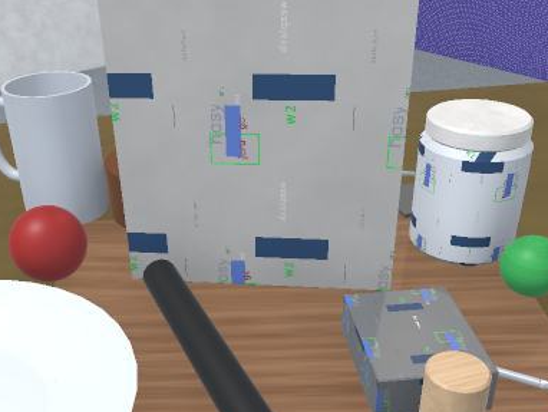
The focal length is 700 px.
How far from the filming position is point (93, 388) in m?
0.389

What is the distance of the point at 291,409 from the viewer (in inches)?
15.47

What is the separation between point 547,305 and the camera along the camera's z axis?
48.9 centimetres

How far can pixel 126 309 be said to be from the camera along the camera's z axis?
48.2 centimetres

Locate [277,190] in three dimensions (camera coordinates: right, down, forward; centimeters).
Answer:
(0.2, -1.0, 47.4)

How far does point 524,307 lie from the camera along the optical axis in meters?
0.484

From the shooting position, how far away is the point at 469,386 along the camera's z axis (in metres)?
0.332

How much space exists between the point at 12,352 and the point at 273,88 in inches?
9.28

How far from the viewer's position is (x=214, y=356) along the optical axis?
1.299ft

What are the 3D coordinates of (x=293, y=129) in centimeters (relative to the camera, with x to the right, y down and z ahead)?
(1.2, -4.8, 45.4)

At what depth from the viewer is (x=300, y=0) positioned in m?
0.418

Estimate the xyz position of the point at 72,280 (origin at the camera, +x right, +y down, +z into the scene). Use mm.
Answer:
(-152, 56, 516)

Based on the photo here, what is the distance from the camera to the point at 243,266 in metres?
0.503
